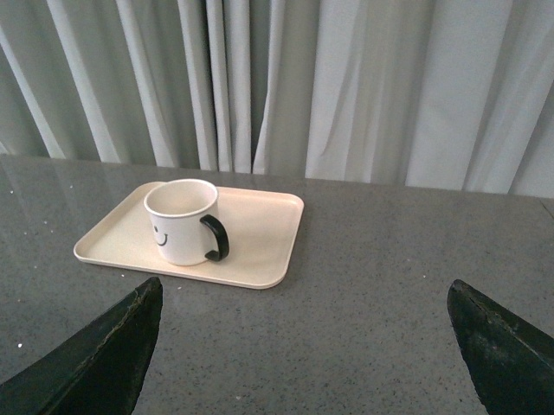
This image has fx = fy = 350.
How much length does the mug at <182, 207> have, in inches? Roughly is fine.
close to 5 inches

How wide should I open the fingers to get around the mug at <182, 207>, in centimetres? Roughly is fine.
Approximately 8 centimetres.

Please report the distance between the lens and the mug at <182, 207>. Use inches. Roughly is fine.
Roughly 19 inches from the viewpoint.

